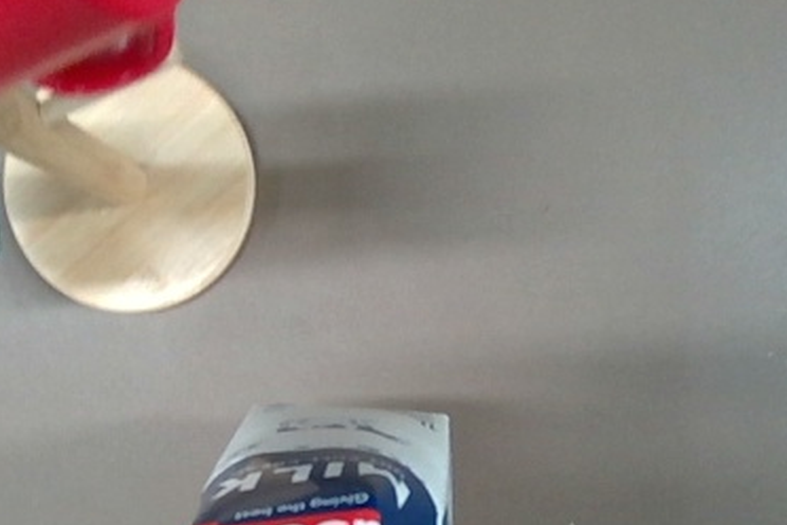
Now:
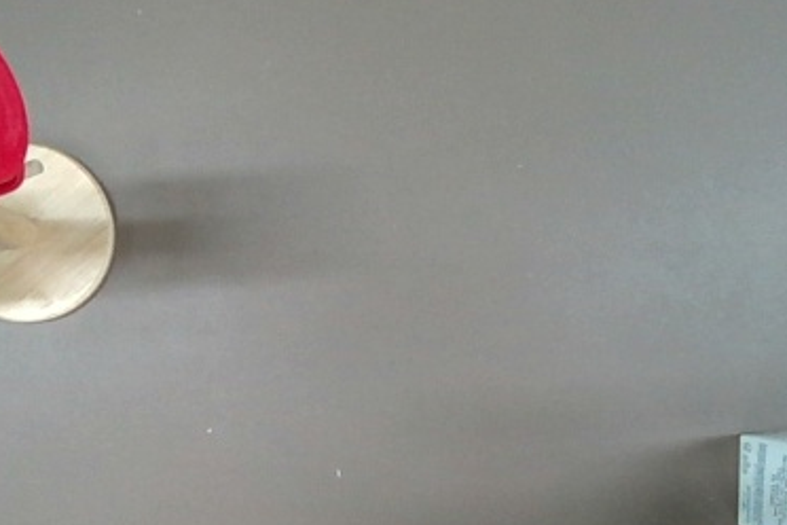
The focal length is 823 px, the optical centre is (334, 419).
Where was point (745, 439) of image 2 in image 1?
out of view
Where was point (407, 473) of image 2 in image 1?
out of view
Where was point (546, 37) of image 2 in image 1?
out of view
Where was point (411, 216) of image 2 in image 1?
[691, 154]
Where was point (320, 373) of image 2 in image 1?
[549, 385]
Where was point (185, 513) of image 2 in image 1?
out of view
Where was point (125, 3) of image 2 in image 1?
out of view
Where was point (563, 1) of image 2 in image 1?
out of view
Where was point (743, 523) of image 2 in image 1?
out of view
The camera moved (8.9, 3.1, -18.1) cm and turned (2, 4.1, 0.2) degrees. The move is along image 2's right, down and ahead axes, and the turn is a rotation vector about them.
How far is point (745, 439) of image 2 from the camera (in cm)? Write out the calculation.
Same point in image 1: out of view, so can't triangulate
Depth by eye ≈ 61.5 cm
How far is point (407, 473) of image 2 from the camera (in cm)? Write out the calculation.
Same point in image 1: out of view, so can't triangulate
Depth by eye ≈ 61.3 cm
